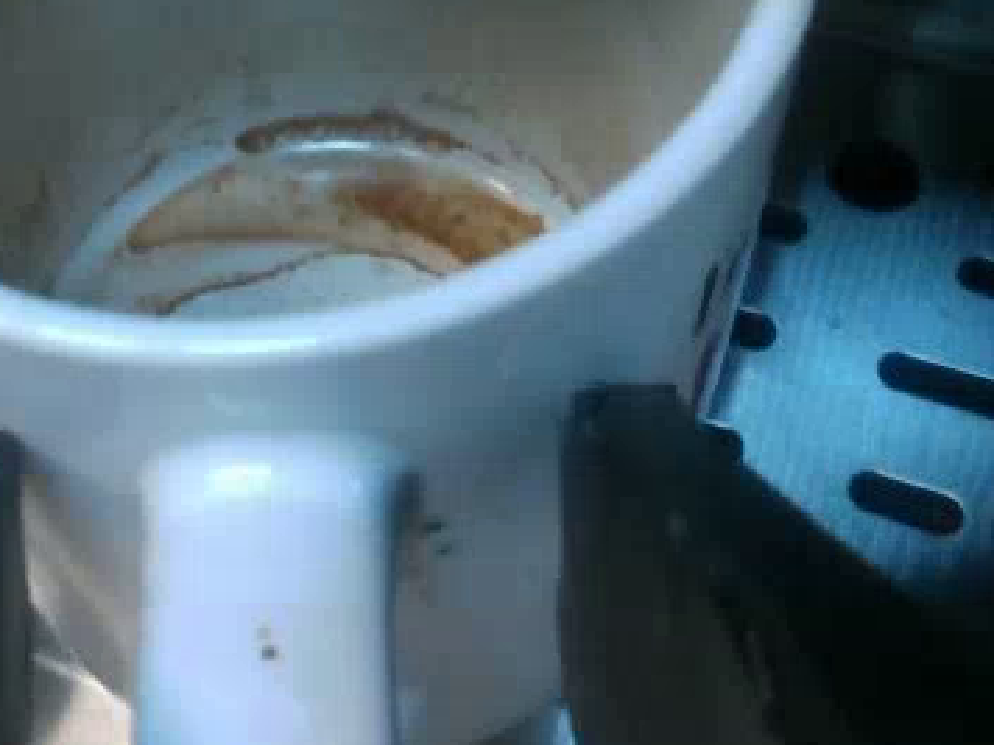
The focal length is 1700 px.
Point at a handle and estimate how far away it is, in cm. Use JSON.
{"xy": [263, 662], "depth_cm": 10.3}
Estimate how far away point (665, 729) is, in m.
0.10
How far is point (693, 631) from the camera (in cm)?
9.8
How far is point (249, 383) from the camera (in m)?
0.11
